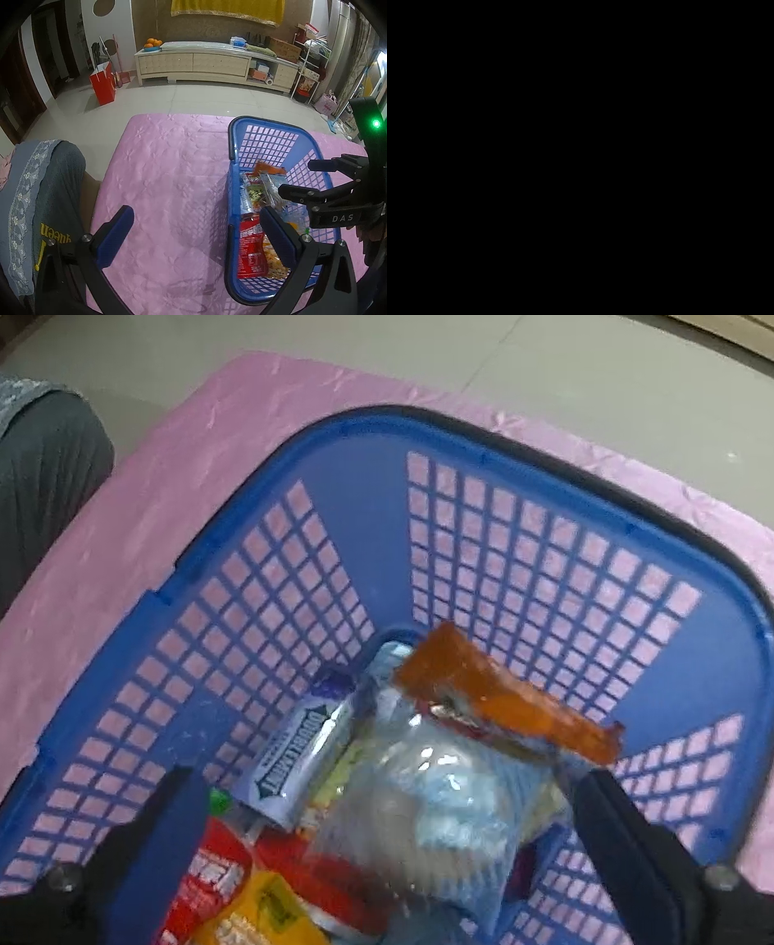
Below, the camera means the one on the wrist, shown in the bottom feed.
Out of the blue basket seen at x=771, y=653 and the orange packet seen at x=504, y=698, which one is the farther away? the orange packet
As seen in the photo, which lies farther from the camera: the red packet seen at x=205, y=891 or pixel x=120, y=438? pixel x=120, y=438
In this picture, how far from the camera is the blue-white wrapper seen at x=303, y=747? 200 millimetres
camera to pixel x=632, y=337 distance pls 1010 millimetres
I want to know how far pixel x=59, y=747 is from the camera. 128 millimetres
